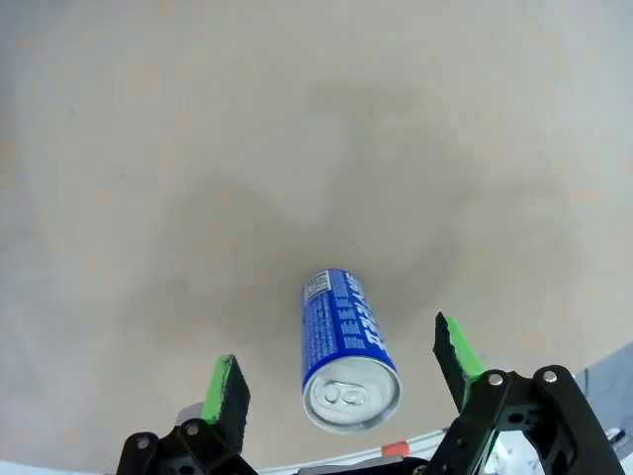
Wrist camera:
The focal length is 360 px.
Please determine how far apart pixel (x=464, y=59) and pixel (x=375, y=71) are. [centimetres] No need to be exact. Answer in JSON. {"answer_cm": 8}
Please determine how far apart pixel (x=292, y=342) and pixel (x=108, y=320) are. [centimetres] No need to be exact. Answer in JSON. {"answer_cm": 18}
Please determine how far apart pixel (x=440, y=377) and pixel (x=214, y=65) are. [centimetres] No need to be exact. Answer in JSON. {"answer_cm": 35}
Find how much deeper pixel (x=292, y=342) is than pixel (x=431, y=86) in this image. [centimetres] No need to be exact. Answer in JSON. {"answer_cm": 6}
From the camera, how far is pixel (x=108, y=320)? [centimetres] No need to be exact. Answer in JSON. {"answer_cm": 30}
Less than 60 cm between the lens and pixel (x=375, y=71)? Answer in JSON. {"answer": true}
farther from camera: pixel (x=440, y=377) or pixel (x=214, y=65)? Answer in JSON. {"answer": "pixel (x=440, y=377)"}
